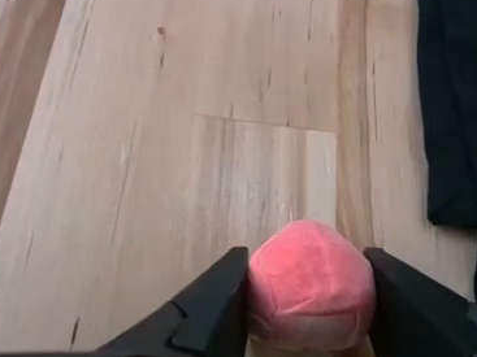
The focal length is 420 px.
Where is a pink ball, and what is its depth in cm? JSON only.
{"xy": [311, 271], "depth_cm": 8.7}
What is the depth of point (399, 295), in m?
0.080
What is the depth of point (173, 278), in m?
0.110
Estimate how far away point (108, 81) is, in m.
0.125
